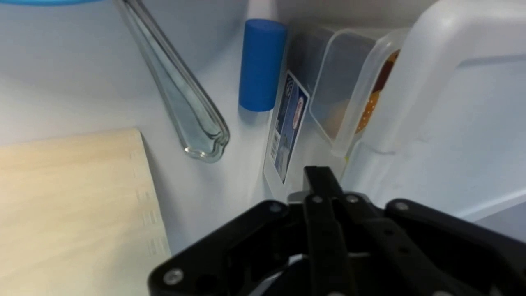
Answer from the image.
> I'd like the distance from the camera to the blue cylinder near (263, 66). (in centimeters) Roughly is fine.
22 cm
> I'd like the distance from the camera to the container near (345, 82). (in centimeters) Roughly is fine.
17 cm
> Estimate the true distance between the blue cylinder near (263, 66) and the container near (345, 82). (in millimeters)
74 mm
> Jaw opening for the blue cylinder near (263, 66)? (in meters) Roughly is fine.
0.03 m
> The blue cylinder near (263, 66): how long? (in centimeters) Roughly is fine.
7 cm
